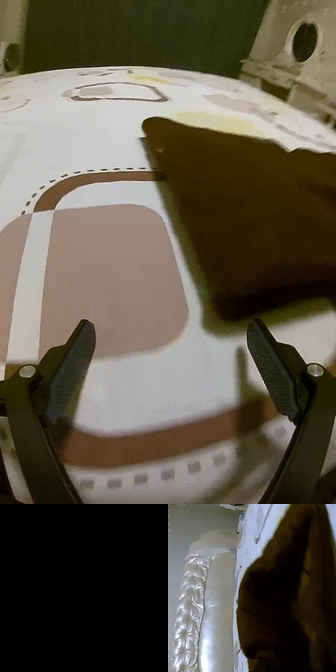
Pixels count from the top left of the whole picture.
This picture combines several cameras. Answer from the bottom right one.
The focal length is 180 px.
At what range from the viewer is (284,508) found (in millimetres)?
334

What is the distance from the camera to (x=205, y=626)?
129.4cm

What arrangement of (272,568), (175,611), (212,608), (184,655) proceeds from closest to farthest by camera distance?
(272,568) < (184,655) < (212,608) < (175,611)

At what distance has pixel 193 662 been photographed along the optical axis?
1.136m

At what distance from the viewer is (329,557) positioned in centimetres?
14.4

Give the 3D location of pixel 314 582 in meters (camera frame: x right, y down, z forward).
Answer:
(0.048, -0.005, 0.133)

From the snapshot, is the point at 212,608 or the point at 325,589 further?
the point at 212,608

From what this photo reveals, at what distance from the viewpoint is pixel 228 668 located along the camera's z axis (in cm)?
110.2

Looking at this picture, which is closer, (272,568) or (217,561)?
(272,568)

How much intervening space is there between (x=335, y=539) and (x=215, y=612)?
1279 millimetres

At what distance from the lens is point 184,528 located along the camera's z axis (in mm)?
2295

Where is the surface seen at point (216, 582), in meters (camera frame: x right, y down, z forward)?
(-0.304, -0.050, 1.521)

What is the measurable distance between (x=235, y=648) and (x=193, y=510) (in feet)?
7.556

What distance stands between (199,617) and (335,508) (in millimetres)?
1330

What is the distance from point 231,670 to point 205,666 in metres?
0.181

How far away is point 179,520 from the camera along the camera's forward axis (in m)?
2.399

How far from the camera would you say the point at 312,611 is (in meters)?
0.127
